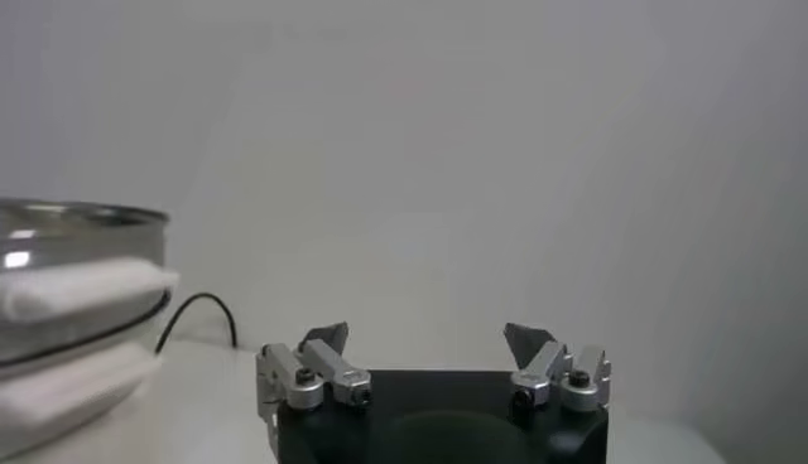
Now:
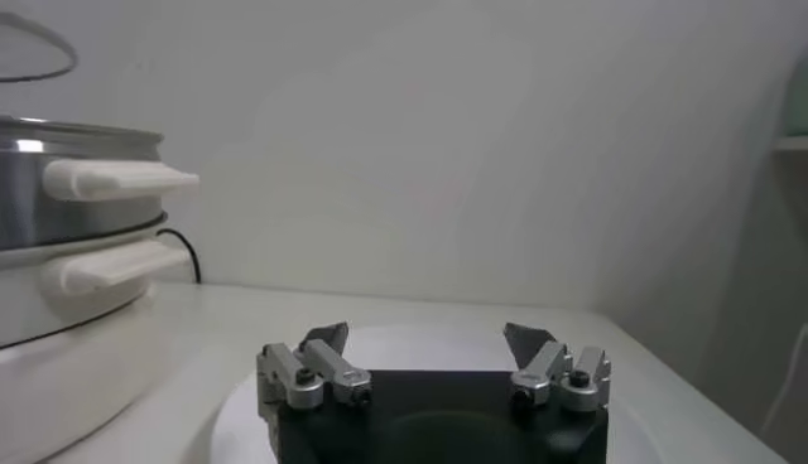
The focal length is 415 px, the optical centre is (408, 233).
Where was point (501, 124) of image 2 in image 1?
[565, 191]
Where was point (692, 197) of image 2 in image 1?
out of view
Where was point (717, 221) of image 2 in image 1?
out of view
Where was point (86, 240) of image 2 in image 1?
[33, 358]
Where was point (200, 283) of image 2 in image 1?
[235, 347]
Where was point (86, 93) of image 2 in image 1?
[148, 157]
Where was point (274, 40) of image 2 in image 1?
[317, 103]
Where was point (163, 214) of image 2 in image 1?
[157, 307]
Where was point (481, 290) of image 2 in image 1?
hidden
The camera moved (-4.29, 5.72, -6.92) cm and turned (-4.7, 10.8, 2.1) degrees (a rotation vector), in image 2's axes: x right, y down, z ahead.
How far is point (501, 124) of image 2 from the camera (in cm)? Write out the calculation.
Match in image 1: (565, 191)
Lens distortion: small
Corrected for the turn = (565, 191) rotated by (4.7, -10.8, -2.1) degrees = (480, 155)
Parallax in y = 155 - 124 = 31 px
Pixels from centre = 155 - 233 = -78 px
Depth = (focal length * move down - pixels from centre * move ahead) / parallax = (415 * 5.72 - (-78) * (-6.92)) / 31 = (2373.8 - 539.76) / 31 = 1834.04 / 31 = 59.2 cm
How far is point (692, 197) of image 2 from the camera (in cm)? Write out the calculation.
Match in image 1: out of view, so can't triangulate
Estimated depth ~ 60.7 cm
